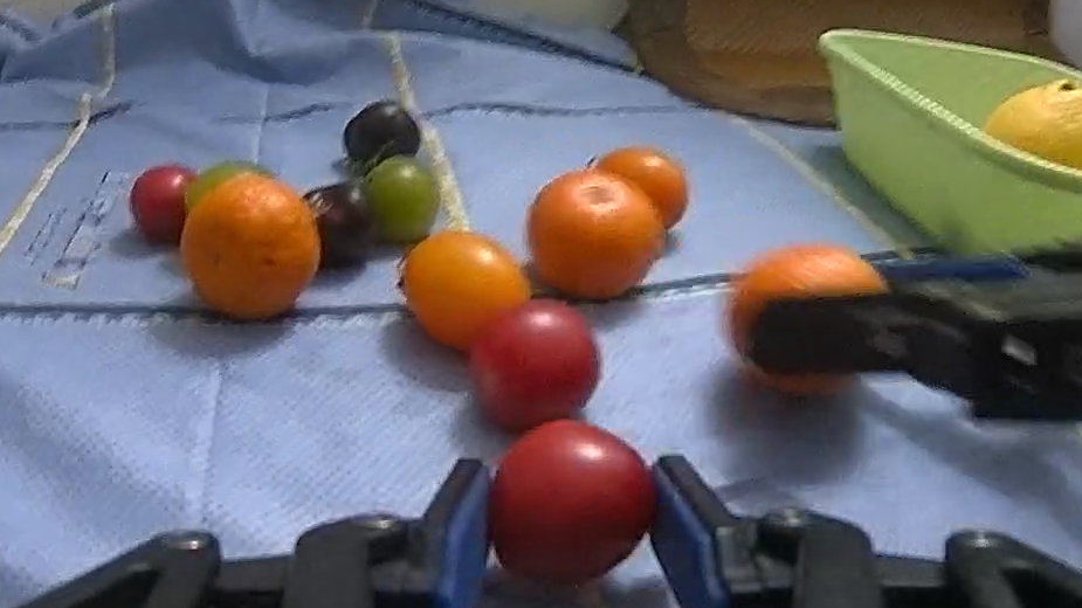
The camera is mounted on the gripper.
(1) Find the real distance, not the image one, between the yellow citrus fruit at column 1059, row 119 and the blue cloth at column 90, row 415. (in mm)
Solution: About 355 mm, straight-line.
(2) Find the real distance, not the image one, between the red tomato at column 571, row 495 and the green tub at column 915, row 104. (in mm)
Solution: About 226 mm, straight-line.
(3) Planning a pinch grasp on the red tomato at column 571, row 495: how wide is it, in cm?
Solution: I'd put it at 2.7 cm.
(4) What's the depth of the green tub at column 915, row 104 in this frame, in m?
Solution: It's about 0.300 m away.
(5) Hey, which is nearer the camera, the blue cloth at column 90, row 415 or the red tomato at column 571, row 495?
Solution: Closer: the red tomato
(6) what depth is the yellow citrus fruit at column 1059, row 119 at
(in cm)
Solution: Close to 31.7 cm.
